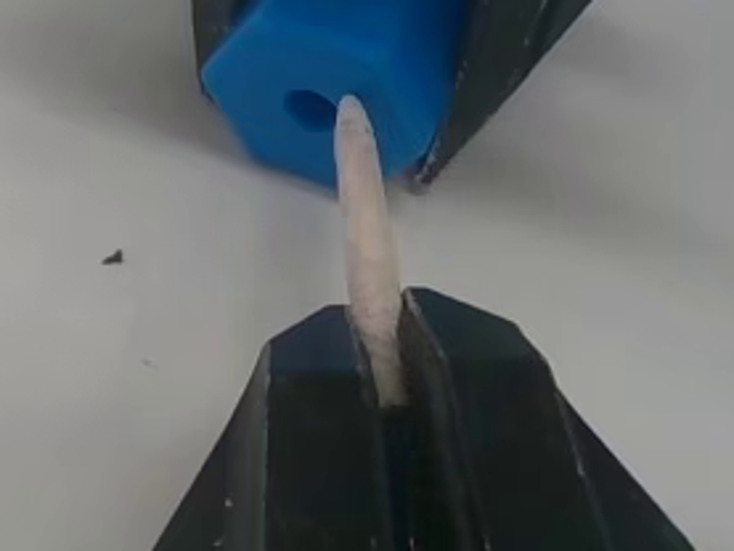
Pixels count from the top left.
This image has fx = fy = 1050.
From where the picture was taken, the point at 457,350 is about eight centimetres away.
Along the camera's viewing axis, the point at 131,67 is fourteen centimetres out.
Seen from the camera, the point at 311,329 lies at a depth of nine centimetres.
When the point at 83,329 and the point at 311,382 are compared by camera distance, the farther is the point at 83,329.
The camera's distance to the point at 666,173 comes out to sixteen centimetres.
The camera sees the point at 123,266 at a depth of thirteen centimetres.
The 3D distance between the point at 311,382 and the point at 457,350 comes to one centimetre.
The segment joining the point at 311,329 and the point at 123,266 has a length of five centimetres.
